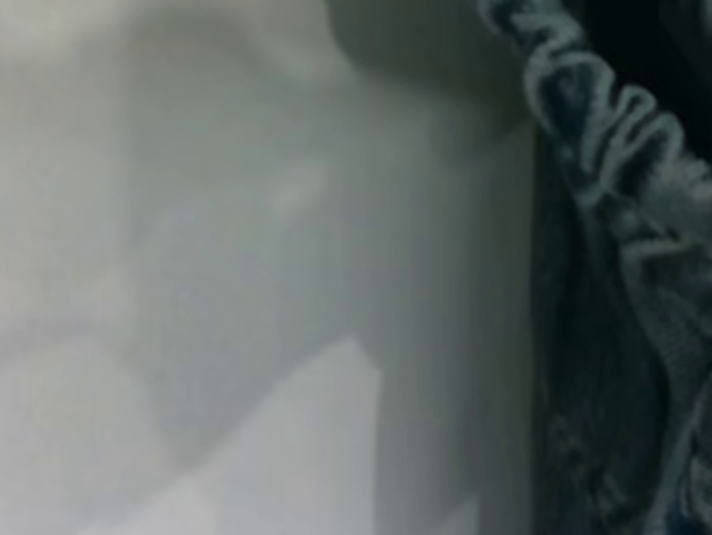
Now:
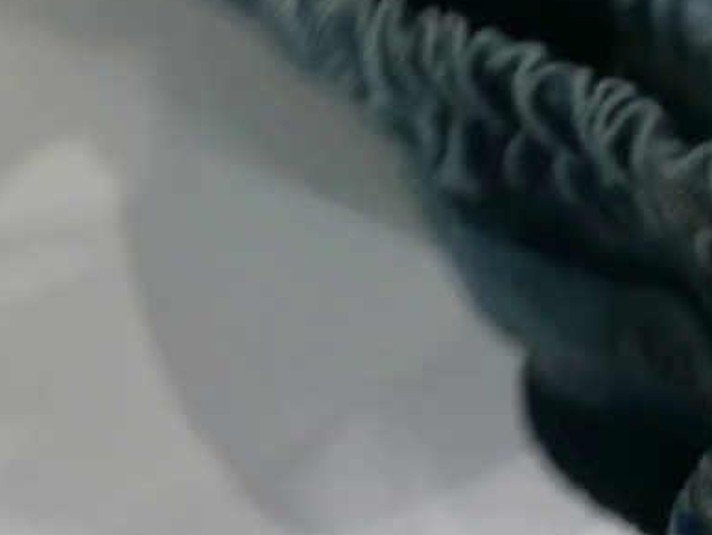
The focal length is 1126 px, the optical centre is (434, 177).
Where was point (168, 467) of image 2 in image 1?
out of view
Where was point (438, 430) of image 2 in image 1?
out of view
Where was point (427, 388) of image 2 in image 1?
out of view
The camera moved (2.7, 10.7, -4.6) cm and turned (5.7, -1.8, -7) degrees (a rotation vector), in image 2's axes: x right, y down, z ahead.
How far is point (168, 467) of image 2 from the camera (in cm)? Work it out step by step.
In image 1: out of view, so can't triangulate
Depth ≈ 24.9 cm
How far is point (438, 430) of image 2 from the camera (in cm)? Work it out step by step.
In image 1: out of view, so can't triangulate
Depth ≈ 31.3 cm
